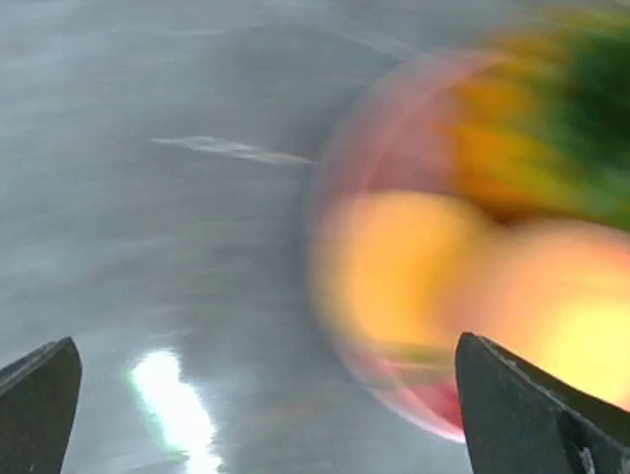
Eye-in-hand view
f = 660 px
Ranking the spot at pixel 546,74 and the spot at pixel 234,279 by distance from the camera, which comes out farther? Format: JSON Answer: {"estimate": "spot at pixel 234,279"}
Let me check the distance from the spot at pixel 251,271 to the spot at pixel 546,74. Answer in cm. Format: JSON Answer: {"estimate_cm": 16.8}
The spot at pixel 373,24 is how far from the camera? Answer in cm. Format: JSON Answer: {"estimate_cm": 36.2}
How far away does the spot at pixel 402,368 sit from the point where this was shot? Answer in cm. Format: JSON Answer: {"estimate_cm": 31.2}
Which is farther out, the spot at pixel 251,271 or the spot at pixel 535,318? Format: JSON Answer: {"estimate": "spot at pixel 251,271"}
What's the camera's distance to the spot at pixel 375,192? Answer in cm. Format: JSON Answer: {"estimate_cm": 32.9}
